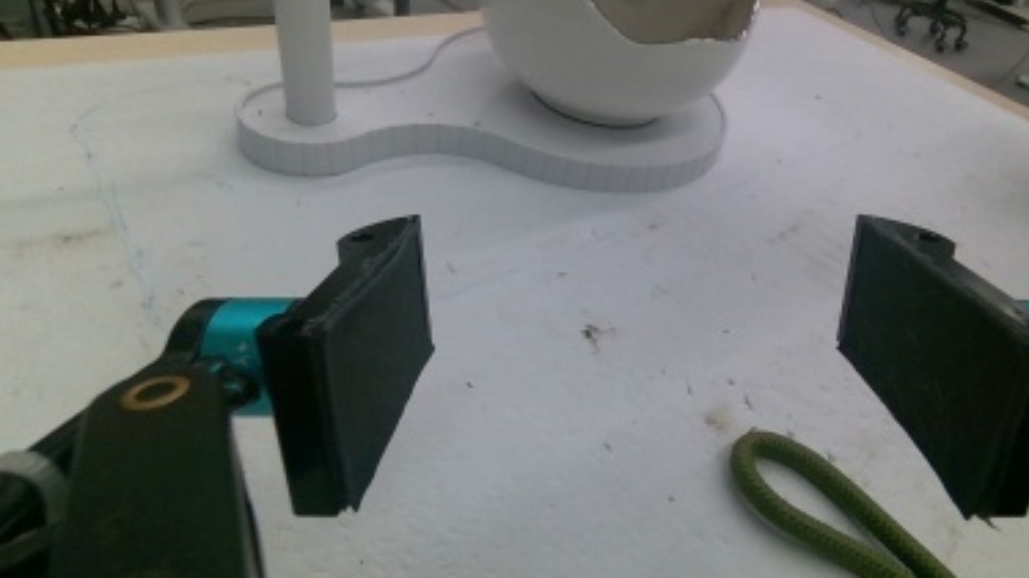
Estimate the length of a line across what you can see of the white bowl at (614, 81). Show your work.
Real size ≈ 11.7 cm
Opposite edges: (483, 4), (731, 65)
Size in pixels = sqrt((731 - 483)^2 + (65 - 4)^2) = 255 px
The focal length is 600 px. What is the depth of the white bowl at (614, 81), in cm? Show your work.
Depth = focal length * real size / size in pixels = 600 * 11.7 / 255 = 27.5 cm
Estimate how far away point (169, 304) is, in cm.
18.2
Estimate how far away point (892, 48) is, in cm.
63.6
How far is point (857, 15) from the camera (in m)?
3.16
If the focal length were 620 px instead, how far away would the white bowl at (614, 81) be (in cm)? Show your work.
Depth = focal length * real size / size in pixels = 620 * 11.7 / 255 = 28.4 cm
